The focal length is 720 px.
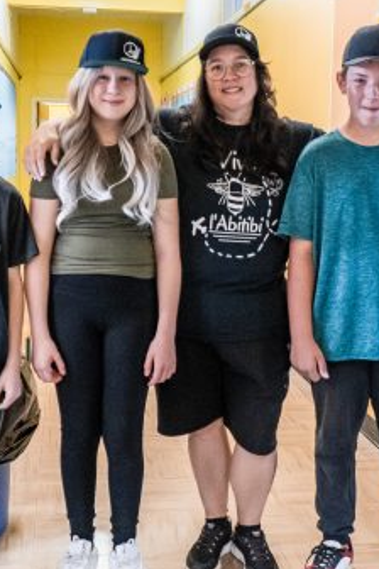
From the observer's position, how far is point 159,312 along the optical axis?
1.75 m

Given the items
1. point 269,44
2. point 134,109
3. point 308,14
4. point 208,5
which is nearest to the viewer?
point 134,109

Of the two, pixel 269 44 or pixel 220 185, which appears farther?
pixel 269 44

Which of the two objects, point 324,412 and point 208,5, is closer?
point 324,412

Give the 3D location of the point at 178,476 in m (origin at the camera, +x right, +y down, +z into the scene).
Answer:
(-0.04, 0.69, 2.65)

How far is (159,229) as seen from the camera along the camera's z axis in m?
1.71

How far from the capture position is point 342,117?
3.33 m

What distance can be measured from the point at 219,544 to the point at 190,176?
1.02 meters

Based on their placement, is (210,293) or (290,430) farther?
(290,430)

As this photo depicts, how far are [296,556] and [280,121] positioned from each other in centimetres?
123

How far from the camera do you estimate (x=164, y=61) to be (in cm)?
939

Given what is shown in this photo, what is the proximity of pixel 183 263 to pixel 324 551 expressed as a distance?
0.85 meters

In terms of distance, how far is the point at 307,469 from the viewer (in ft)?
8.96

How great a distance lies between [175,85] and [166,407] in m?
6.89

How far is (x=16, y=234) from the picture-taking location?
168cm

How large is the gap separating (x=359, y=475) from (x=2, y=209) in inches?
67.5

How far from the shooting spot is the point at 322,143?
5.76 ft

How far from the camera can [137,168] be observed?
5.46 ft

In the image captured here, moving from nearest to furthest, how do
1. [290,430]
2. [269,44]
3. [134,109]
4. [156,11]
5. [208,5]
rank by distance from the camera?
[134,109]
[290,430]
[269,44]
[208,5]
[156,11]

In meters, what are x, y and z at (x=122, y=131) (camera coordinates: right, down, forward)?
(-0.16, -0.36, 1.71)

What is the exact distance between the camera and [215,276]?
1.79m

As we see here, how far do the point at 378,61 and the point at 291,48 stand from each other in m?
2.50

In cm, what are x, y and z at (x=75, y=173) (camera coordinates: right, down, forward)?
(-26, -25, 164)
